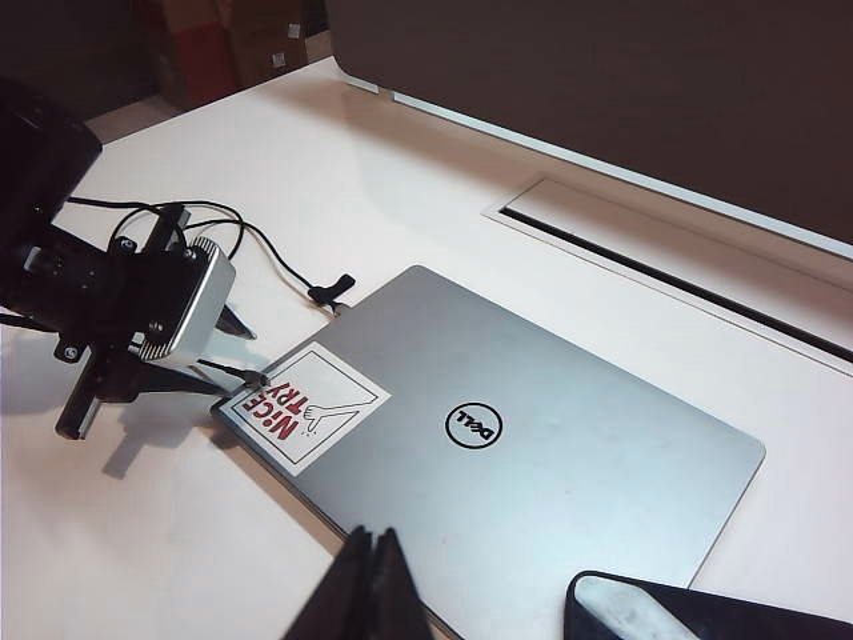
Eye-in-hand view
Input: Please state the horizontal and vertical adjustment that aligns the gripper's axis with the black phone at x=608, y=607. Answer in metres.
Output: right by 0.101, down by 0.227
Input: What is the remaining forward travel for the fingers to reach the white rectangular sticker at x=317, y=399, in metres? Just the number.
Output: 0.290
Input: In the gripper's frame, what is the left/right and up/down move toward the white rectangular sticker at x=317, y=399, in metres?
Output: left by 0.084, down by 0.207
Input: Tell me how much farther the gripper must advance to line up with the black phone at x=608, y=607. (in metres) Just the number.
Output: 0.141
